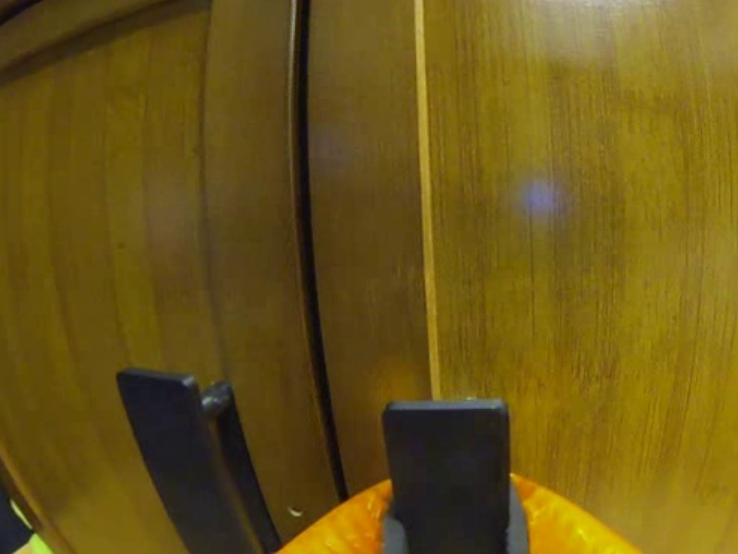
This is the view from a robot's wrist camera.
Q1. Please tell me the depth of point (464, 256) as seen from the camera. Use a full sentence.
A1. Point (464, 256) sits 5.6 inches from the camera.

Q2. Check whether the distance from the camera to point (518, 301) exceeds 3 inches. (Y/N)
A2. Y.

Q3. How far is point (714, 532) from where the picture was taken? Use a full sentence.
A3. Point (714, 532) is at a depth of 5.5 inches.

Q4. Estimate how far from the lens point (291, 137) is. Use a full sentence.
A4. As far as I can tell, point (291, 137) is 5.6 inches from the camera.

